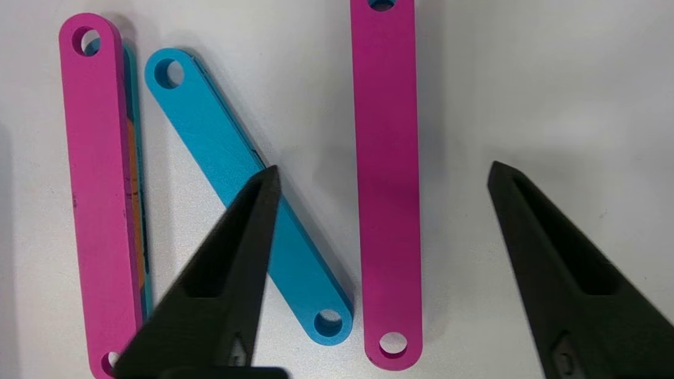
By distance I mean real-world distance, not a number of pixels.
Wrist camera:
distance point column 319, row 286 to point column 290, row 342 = 2.7cm
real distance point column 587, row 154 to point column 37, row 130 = 19.5cm
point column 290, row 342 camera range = 14.6cm
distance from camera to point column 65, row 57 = 13.2cm
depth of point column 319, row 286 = 13.6cm
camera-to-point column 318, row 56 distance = 13.6cm
